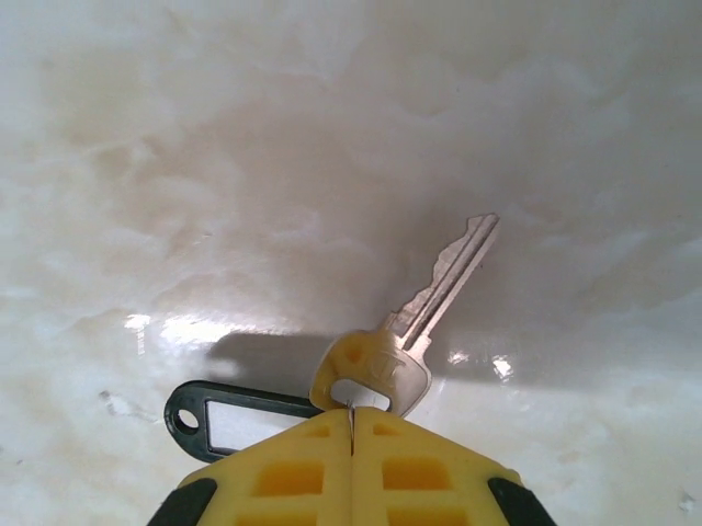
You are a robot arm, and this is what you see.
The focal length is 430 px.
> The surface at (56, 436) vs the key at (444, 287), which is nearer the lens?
The key at (444, 287).
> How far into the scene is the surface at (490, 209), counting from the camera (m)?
Approx. 0.092 m.
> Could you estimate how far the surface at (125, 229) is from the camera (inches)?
Approx. 4.1 in.
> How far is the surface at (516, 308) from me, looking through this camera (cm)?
Approx. 9.9 cm.
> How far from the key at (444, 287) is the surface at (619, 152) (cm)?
Approx. 4.5 cm.
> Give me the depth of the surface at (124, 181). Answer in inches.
Approx. 3.9 in.
